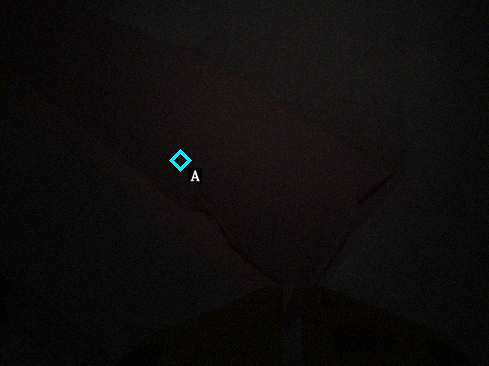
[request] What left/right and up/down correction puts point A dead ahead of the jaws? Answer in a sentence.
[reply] Pointing the fingers straight at point A calls for a shift of 1.1 in left and 1.3 in up.
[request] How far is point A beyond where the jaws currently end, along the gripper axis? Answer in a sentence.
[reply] Depth-wise, along the approach, point A lies in front of the fingers by 0.7 in.
